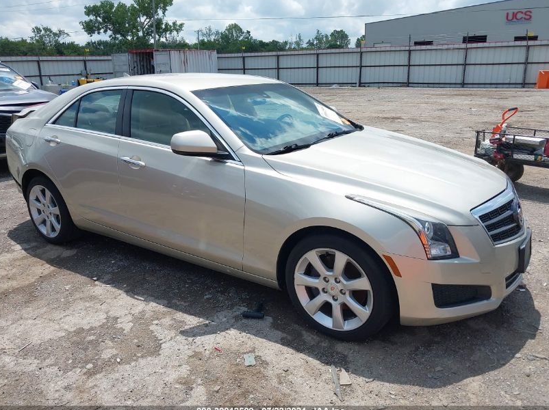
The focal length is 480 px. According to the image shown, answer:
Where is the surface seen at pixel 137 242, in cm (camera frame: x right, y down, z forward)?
(-118, 33, 411)

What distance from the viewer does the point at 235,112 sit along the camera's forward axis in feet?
12.1

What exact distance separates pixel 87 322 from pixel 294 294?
156 cm

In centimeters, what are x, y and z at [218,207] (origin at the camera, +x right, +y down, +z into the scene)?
(-40, 2, 341)

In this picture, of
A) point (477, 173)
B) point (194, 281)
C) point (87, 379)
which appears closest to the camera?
point (87, 379)

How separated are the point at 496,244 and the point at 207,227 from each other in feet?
6.37

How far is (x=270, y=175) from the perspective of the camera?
126 inches

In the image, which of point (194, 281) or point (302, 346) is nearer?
point (302, 346)

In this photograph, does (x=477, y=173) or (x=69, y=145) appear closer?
(x=477, y=173)

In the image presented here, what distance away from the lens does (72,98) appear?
4.58 metres

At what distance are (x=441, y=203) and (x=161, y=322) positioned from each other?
2.10 m

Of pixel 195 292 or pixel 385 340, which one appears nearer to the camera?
pixel 385 340

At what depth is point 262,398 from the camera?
268cm

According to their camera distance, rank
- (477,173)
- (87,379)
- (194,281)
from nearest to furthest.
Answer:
(87,379), (477,173), (194,281)

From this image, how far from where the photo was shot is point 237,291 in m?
3.88

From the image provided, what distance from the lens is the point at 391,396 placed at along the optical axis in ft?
8.68

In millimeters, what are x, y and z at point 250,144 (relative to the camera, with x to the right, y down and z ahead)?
(-175, -437, 3428)

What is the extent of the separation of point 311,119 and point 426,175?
4.23ft

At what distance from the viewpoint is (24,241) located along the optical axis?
5114 mm

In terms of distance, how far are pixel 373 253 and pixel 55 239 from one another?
3.43 meters

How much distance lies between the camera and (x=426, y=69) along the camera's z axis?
30877 mm

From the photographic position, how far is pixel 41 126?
471 cm

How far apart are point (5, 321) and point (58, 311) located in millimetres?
375
